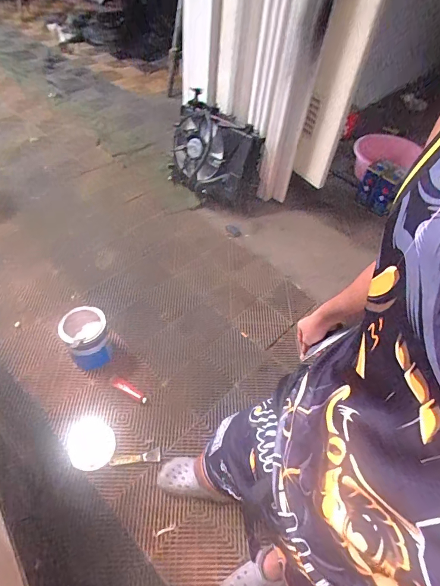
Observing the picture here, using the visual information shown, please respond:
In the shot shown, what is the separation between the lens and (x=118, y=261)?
187.2 cm

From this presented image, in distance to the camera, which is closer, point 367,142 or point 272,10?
point 272,10

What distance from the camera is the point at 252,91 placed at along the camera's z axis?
1.73 metres

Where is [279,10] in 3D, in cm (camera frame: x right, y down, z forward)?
(23.1, -110.3, 144.5)

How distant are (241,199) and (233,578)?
5.583 feet

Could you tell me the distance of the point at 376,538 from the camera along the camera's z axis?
284mm

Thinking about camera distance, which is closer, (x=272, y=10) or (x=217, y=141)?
(x=272, y=10)

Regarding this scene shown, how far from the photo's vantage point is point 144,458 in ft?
4.21

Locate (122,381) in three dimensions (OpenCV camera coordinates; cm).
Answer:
(-39.1, 35.3, 148.1)

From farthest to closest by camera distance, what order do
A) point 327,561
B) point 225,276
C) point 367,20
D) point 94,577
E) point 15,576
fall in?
point 225,276 → point 367,20 → point 94,577 → point 15,576 → point 327,561

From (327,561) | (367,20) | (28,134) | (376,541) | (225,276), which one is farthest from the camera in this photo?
(28,134)

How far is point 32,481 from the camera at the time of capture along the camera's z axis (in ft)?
3.86

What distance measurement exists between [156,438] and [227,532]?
38.3 cm

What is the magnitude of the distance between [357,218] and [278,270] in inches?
25.50

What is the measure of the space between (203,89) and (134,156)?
69.3cm

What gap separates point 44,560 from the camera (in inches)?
41.32

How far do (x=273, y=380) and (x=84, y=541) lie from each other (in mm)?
847

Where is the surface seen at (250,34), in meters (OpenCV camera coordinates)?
(0.130, -1.098, 1.575)

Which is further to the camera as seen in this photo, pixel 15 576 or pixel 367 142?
pixel 367 142

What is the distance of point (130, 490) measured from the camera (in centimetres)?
121.6

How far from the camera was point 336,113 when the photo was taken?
1669mm

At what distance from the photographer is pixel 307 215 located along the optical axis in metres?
2.17

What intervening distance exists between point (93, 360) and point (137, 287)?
417mm
